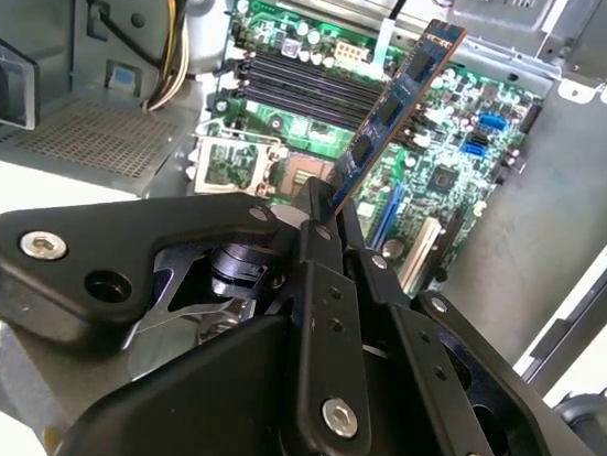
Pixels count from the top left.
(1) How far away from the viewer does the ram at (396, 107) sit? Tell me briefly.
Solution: Maybe 5.2 inches.
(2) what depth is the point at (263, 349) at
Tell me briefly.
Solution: About 3.1 inches from the camera.
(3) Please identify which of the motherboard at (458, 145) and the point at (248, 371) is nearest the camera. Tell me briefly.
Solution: Going with the point at (248, 371).
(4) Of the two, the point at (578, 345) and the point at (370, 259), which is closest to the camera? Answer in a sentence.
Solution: It's the point at (370, 259).
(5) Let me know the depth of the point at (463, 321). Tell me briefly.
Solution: Depth: 4.5 inches.
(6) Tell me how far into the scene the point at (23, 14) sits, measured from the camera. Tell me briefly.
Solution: Maybe 9.1 inches.
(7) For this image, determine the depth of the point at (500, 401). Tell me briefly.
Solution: Maybe 3.7 inches.
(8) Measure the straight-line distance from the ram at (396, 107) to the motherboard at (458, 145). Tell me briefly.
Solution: About 9.4 inches.
